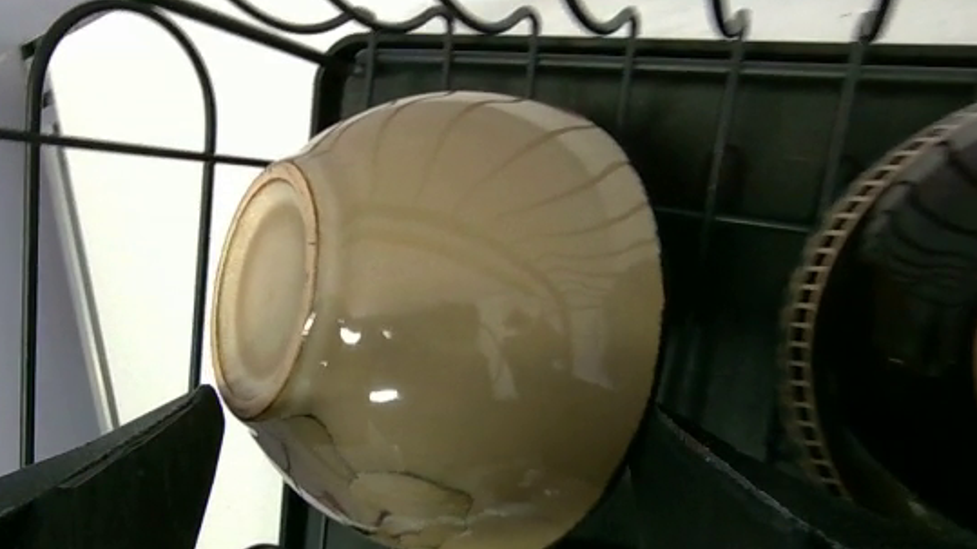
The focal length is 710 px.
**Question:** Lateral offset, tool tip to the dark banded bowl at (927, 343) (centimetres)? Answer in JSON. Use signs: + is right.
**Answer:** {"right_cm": 8.3}

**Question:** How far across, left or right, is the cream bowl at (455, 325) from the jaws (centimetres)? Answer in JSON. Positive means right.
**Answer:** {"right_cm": 0.7}

